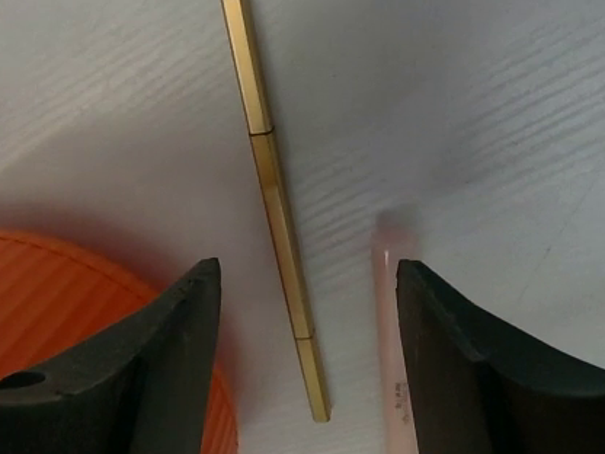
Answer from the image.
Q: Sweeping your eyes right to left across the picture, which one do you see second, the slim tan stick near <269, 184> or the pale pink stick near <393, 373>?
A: the slim tan stick
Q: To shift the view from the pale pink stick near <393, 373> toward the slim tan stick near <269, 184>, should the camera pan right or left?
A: left
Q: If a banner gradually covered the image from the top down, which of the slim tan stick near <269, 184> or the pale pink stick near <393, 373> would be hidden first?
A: the slim tan stick
